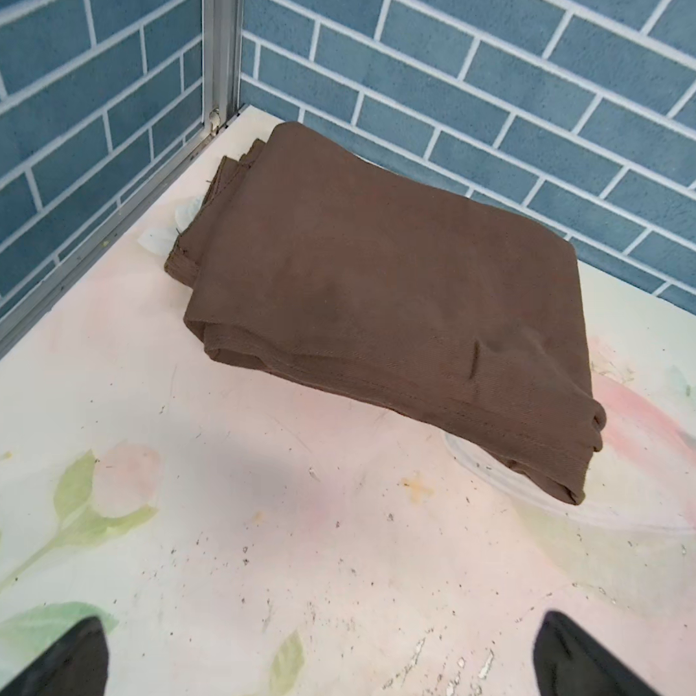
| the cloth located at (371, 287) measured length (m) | 0.347 |
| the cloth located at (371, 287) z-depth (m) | 0.344 |
